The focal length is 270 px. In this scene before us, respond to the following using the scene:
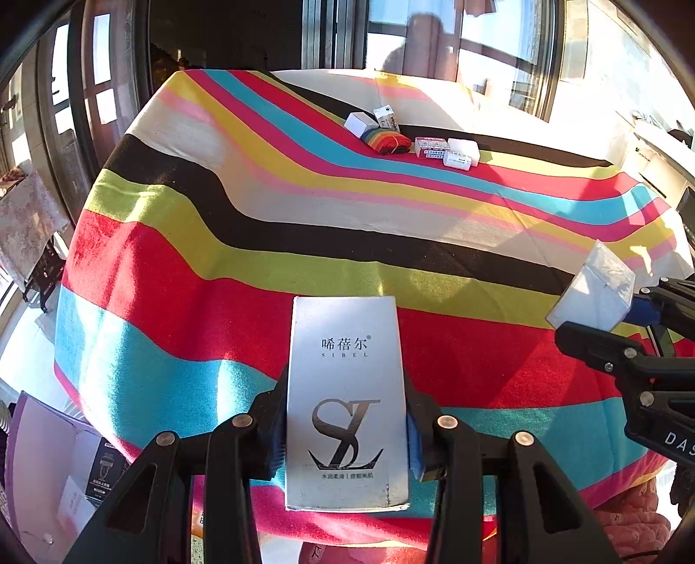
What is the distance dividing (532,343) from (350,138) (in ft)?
1.347

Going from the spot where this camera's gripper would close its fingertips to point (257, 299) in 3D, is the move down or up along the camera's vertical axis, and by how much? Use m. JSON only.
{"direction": "up", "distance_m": 0.035}

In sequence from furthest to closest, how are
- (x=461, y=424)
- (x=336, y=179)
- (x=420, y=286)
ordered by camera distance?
(x=336, y=179) > (x=420, y=286) > (x=461, y=424)

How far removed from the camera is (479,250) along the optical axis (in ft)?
0.737

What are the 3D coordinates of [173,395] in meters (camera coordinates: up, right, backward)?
(-0.053, -0.093, -0.120)

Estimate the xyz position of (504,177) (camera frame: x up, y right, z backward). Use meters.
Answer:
(0.222, 0.292, -0.385)

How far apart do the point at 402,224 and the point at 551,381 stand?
188 mm

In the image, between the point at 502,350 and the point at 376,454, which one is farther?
the point at 502,350

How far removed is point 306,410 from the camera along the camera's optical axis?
83 millimetres

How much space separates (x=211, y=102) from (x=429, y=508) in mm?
409

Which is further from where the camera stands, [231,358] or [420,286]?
[420,286]

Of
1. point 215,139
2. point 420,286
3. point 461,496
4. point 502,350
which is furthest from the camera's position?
point 215,139

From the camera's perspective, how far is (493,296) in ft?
0.610

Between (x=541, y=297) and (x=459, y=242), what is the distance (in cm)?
9.3

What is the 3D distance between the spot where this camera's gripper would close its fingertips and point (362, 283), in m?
0.074

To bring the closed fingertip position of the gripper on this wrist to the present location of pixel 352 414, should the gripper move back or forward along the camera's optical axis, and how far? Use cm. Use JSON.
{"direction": "back", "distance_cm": 4.8}

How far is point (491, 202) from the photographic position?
0.310 meters

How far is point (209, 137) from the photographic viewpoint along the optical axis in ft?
0.688

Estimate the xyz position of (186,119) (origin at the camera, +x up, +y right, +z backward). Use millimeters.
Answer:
(188, -164, -197)

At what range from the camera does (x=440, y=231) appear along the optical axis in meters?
0.242

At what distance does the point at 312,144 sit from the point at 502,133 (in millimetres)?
387

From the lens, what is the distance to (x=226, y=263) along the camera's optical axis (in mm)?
194

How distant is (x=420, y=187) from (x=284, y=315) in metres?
0.253

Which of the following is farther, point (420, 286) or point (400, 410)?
point (420, 286)

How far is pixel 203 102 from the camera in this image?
0.701 feet

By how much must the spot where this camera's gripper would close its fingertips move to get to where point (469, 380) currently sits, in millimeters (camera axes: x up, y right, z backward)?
(-12, 74, -8)

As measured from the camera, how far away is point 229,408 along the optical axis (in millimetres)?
116
